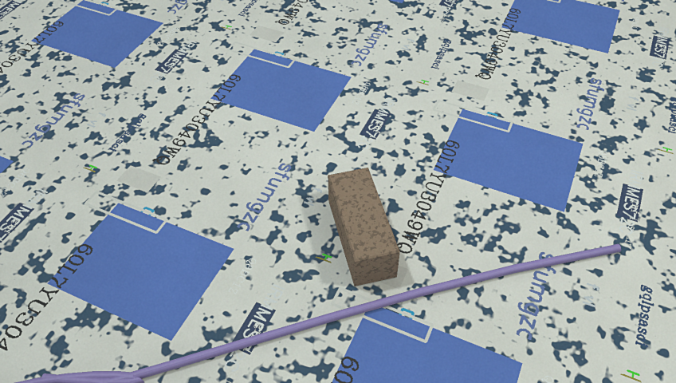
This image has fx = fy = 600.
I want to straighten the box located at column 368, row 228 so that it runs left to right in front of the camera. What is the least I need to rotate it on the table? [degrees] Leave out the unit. 76
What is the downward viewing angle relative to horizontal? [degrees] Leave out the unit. 50
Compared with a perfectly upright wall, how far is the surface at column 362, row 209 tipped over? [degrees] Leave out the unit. 90
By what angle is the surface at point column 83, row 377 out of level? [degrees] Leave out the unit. 1
